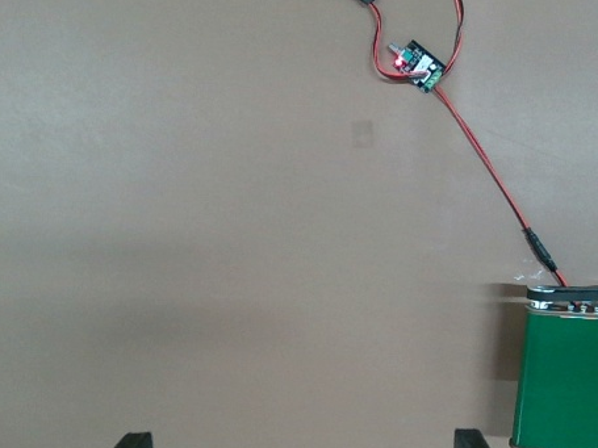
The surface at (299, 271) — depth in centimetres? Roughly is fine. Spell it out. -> Fifty-nine centimetres.
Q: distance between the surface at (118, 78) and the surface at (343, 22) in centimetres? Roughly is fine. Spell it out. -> Twenty-five centimetres.
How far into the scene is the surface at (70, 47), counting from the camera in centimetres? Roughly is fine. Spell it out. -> Fifty-nine centimetres.
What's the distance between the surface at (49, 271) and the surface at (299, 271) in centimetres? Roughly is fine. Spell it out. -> Twenty-nine centimetres.
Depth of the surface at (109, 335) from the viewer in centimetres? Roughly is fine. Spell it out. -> Sixty-one centimetres.
